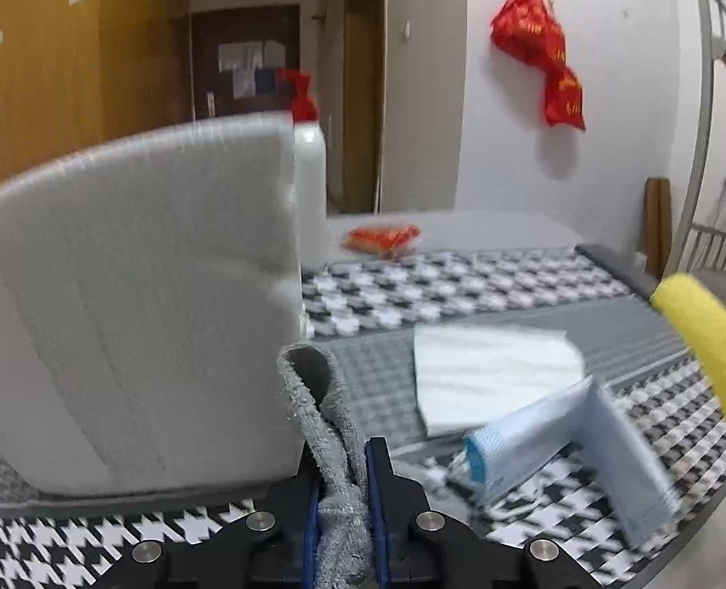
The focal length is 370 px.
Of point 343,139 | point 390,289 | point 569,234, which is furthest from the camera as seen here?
point 343,139

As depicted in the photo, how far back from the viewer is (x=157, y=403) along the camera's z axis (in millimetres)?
123

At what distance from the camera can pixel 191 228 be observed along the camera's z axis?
9.9cm

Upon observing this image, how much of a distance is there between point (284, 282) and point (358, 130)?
273.5cm

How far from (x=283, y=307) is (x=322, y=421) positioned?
42mm

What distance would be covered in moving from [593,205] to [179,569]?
6.652ft

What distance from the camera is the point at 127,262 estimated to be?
0.317 feet

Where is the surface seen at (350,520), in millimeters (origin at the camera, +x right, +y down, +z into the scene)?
(-2, 51, 74)

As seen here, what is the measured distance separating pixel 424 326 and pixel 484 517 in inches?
6.48

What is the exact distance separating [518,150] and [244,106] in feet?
9.290

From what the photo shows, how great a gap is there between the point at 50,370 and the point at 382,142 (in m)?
2.113

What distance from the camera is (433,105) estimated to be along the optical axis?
141.8 centimetres

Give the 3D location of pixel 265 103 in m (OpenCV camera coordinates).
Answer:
(-0.909, -1.916, 3.235)

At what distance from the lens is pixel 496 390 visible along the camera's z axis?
21.3 centimetres

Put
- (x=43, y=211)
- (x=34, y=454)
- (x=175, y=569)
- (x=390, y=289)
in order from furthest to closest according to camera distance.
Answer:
(x=390, y=289)
(x=34, y=454)
(x=43, y=211)
(x=175, y=569)

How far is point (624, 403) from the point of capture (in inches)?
8.64

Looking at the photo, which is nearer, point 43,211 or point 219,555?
point 219,555

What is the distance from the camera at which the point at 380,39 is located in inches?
71.56

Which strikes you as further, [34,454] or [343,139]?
[343,139]

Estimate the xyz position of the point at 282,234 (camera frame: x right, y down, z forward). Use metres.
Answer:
(-0.024, -0.019, 0.111)

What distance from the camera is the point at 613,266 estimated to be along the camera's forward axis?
1.379ft

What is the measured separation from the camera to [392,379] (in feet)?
0.782

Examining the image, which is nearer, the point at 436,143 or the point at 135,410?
the point at 135,410
